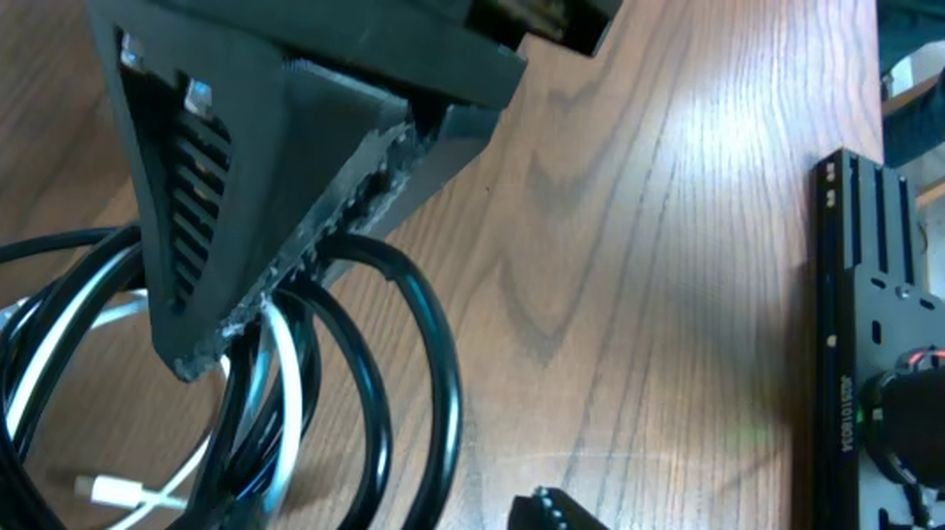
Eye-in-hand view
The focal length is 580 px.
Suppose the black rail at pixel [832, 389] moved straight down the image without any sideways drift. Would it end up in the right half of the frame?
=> yes
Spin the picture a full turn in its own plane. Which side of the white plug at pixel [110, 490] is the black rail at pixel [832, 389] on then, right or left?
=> right
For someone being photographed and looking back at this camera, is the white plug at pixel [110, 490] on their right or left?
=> right
